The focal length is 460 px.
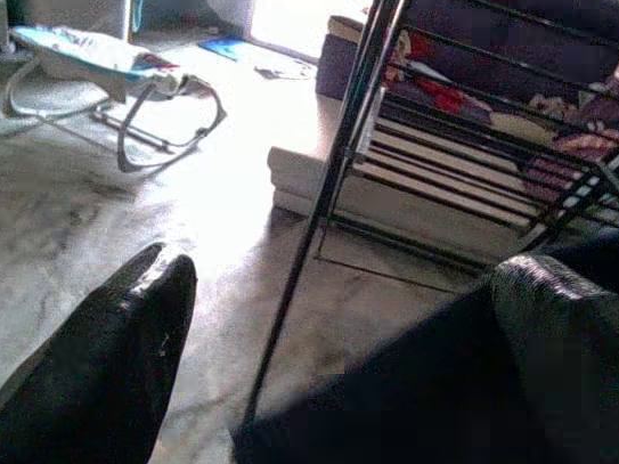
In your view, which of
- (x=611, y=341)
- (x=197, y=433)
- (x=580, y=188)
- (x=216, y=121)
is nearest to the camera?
(x=611, y=341)

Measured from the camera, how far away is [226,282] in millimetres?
1141

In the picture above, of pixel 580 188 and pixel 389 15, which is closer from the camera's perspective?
pixel 389 15

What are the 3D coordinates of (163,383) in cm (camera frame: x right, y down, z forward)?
(-2.6, 2.7, 8.2)

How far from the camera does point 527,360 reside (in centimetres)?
8.9

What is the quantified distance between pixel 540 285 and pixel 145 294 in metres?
0.071

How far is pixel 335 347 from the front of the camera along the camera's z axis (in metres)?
1.067

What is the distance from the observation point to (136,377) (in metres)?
0.068

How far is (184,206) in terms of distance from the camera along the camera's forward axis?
1340mm

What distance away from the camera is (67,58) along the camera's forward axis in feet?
3.828

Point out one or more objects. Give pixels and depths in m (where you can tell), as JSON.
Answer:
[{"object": "black metal drying rack", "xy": [480, 143]}, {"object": "baby bouncer", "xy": [114, 68], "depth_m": 1.215}]

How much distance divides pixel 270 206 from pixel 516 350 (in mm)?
1380

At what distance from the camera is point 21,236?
3.543 ft

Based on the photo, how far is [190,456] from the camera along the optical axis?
79.2cm

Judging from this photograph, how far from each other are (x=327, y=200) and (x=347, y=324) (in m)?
0.522

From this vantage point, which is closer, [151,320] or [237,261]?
[151,320]

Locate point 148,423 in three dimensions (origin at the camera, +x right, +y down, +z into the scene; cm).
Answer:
(-2.7, 3.2, 7.5)

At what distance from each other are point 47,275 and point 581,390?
112.7 centimetres
